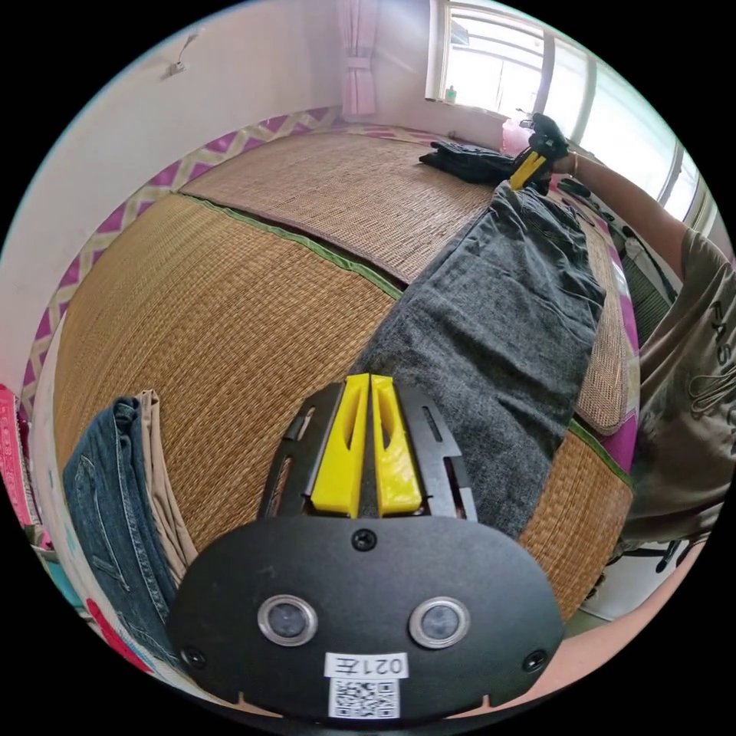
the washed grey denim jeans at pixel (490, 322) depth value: 28.6 cm
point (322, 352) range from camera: 26.5 cm
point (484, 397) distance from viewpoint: 24.7 cm
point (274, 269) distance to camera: 32.5 cm
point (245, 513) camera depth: 19.3 cm
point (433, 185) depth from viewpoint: 49.5 cm
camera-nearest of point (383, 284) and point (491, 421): point (491, 421)
